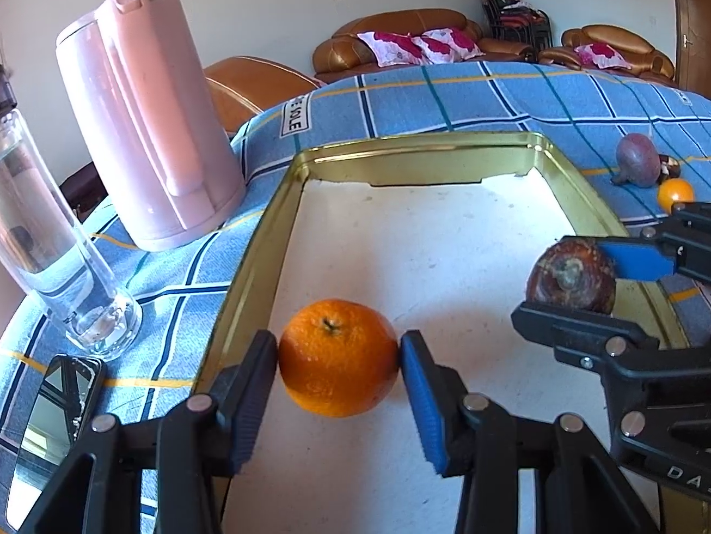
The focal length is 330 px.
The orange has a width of 4.2 cm.
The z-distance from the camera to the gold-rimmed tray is 18.4 cm.
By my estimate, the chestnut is 10.6 cm from the camera.
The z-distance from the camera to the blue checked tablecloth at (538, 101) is 30.1 cm.
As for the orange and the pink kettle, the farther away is the pink kettle.
